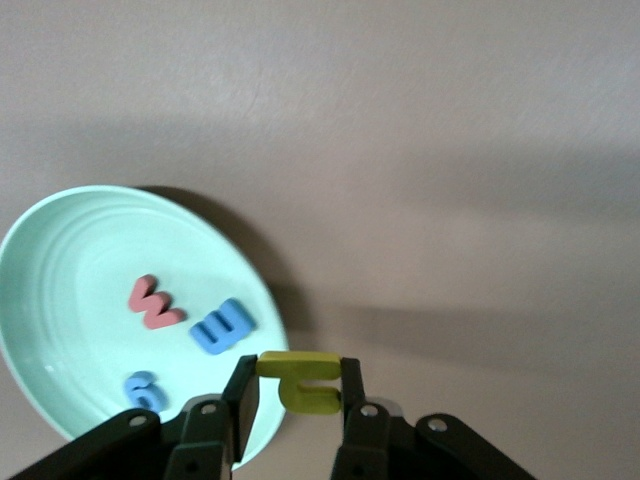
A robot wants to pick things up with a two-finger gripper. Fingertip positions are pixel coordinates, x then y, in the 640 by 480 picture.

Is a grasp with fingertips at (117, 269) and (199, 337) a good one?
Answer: Yes

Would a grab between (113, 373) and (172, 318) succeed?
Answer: No

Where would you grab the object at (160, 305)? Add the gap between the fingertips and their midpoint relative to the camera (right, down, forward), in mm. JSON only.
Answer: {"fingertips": [[136, 324], [176, 284]], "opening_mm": 46, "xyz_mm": [-107, 39, 246]}

